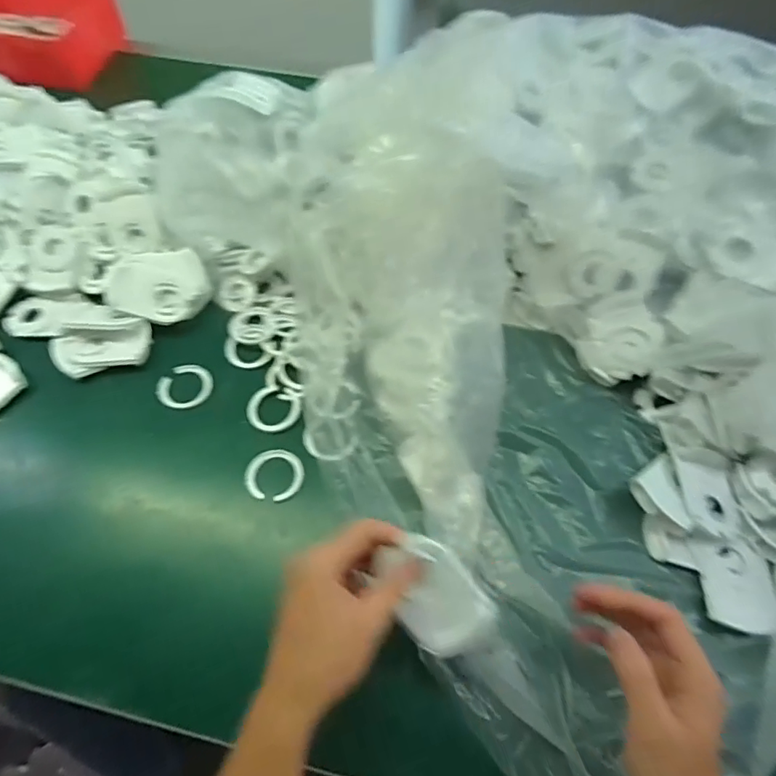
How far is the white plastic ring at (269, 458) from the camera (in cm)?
50.8
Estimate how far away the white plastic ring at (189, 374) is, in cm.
56.1
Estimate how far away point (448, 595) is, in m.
0.367
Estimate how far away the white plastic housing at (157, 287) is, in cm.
58.6
